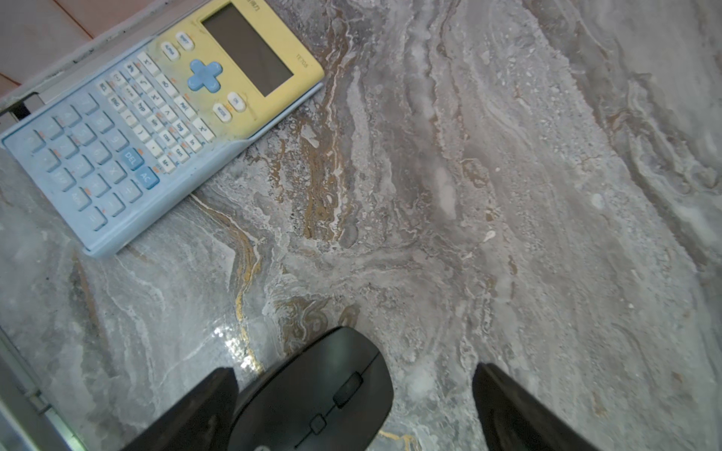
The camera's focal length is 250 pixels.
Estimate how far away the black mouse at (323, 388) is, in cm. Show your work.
True size ~ 7.2 cm
Opposite edges: (248, 388), (392, 388)
Apparent size = 392 - 248 = 144 px
Distance from the camera = focal length * true size / apparent size = 250 * 7.2 / 144 = 12.5 cm
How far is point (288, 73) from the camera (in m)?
0.15
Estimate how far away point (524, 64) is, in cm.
18.4
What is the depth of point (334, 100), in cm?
16.6
